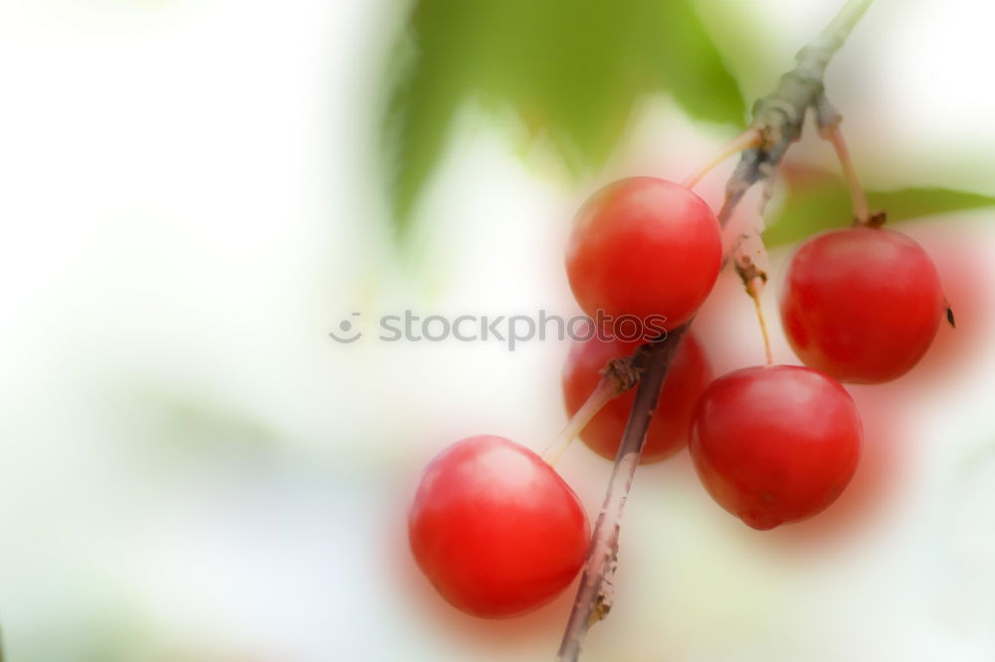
### How far back from the lens is the cherry stem at (599, 398)? [mm]
108 mm

### Looking at this photo, what's the depth of the cherry cluster? [mm]
105 mm

### Say whether the spot at pixel (350, 347) sits closer to the lens than the spot at pixel (646, 238) does. Reply YES or NO.
NO

### Estimate depth: the red cherry at (496, 527). [mm]
98 mm

### Where along the depth axis is the spot at pixel (115, 250), counting from the camera? [mm]
123 mm

### How far is the spot at pixel (141, 263) from where the picture was taken? [mm]
124 mm

### For the log: distance between the cherry cluster at (719, 420) and the red cherry at (496, 527)? [mm]
22 mm

